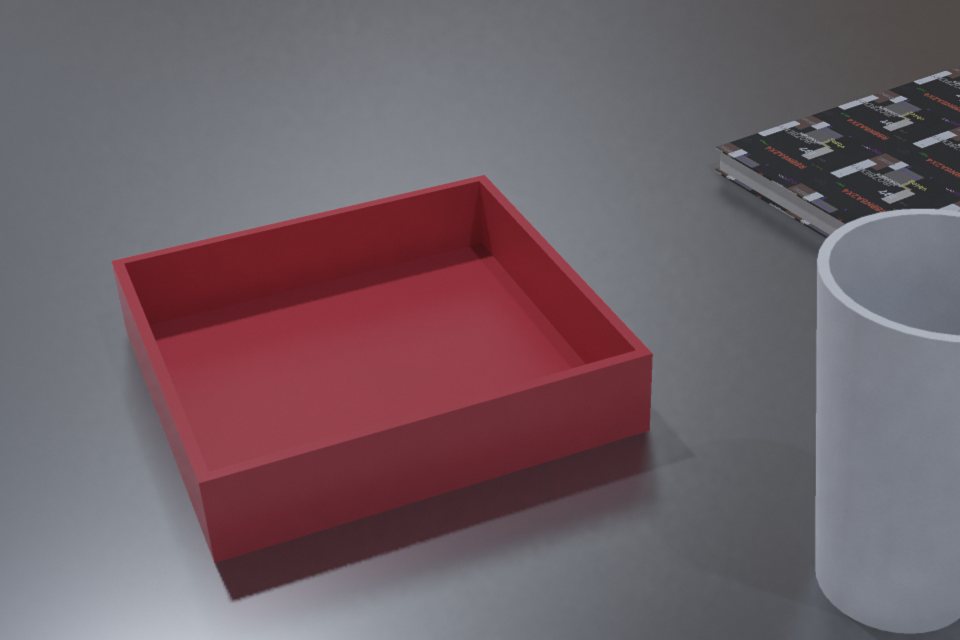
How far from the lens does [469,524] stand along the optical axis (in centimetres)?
45.2

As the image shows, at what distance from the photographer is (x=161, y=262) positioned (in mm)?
541

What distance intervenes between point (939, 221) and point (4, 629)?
0.990ft

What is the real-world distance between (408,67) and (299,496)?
37.8cm

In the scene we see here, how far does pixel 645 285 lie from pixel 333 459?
0.183m

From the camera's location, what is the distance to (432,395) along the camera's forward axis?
50.7 cm

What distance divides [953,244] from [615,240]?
0.222 meters

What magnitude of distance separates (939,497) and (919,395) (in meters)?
0.037

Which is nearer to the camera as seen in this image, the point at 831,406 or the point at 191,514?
the point at 831,406

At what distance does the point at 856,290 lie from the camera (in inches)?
15.56

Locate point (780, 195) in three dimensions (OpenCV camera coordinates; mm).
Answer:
(134, -55, 616)

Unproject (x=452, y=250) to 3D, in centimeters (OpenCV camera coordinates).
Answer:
(-1.2, -3.0, 59.3)

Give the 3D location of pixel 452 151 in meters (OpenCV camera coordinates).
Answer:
(-0.013, -0.083, 0.677)

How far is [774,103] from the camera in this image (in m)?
0.709

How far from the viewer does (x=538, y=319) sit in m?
0.546

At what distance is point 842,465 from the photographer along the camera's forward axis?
0.383 meters

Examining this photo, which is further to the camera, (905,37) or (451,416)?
(905,37)

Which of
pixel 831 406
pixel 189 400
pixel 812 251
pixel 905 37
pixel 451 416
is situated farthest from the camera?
pixel 905 37

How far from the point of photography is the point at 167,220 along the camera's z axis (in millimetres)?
630

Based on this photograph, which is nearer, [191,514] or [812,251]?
[191,514]

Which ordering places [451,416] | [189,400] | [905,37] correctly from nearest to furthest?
[451,416]
[189,400]
[905,37]

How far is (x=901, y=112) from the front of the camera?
66.6cm

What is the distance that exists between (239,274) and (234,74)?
0.795 ft
